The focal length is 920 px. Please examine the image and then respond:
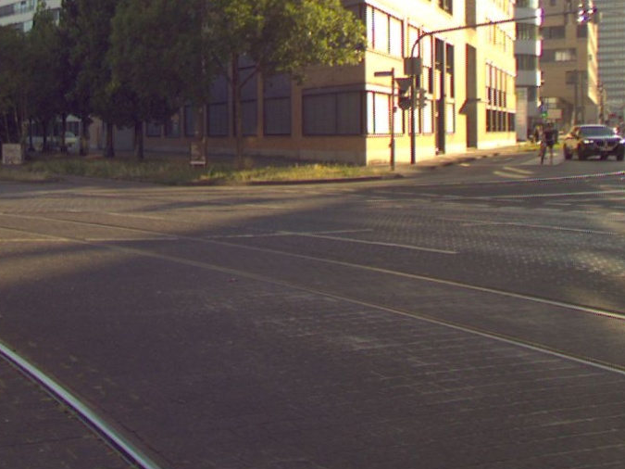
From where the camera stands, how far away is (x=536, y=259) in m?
10.9

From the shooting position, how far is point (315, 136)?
42607 millimetres

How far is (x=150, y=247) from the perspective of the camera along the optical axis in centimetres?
1155

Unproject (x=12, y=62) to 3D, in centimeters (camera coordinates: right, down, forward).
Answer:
(-1490, -831, 4432)

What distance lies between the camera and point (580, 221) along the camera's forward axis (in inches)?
588

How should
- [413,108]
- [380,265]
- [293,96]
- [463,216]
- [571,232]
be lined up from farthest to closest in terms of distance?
[293,96], [413,108], [463,216], [571,232], [380,265]

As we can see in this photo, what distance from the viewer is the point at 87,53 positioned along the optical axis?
40393mm

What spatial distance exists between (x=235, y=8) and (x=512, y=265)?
2129 cm

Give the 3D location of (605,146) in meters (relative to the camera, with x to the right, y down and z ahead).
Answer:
(13.11, -4.08, 46.92)

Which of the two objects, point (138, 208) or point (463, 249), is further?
point (138, 208)

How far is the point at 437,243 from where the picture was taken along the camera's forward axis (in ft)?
39.9

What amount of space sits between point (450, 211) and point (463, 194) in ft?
16.2

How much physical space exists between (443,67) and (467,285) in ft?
162

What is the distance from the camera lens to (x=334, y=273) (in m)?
9.65

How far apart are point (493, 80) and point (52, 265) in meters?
75.4

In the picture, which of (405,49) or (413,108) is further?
(405,49)

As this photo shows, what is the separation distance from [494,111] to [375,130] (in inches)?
1722

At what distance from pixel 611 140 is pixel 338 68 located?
46.4 feet

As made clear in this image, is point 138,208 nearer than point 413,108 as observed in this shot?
Yes

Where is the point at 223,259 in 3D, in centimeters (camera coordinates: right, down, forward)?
(-100, 29, 1059)

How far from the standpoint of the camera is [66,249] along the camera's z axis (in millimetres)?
11017

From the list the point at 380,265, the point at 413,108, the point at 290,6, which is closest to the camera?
the point at 380,265

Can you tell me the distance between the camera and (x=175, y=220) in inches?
593
